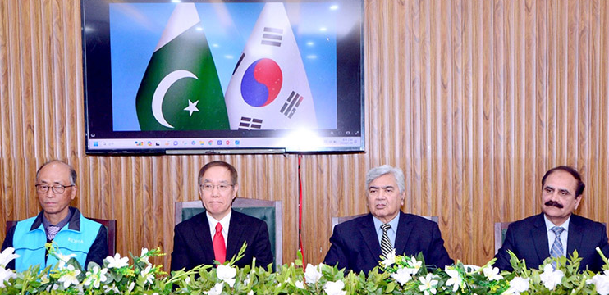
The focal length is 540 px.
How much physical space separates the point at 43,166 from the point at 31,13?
114 centimetres

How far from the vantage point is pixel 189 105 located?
3420mm

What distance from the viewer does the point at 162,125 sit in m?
3.41

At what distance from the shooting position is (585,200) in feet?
11.5

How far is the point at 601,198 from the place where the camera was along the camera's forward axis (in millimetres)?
3485

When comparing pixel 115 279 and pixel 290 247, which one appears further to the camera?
pixel 290 247

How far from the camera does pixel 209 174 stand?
2.73 metres

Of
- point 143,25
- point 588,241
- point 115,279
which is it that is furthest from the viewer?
point 143,25

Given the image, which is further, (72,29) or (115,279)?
(72,29)

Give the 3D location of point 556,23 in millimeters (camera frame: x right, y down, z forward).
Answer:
(1616, -799, 3436)

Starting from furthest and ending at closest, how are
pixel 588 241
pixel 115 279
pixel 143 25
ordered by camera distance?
pixel 143 25
pixel 588 241
pixel 115 279

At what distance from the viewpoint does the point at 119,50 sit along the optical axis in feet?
11.1

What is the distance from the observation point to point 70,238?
2.70 m

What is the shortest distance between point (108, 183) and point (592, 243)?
2808mm

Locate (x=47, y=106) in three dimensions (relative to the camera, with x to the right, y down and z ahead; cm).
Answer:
(-164, -26, 341)

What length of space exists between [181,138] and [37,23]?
1.17m

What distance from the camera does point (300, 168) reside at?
3479 mm

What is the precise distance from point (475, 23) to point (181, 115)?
1.97 meters

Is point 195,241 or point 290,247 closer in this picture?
point 195,241

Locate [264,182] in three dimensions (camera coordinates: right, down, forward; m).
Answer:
(-0.26, 0.23, 3.48)

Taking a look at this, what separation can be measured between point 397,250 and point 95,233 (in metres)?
1.52

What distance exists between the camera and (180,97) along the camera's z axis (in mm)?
3419

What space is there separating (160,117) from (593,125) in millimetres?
2793
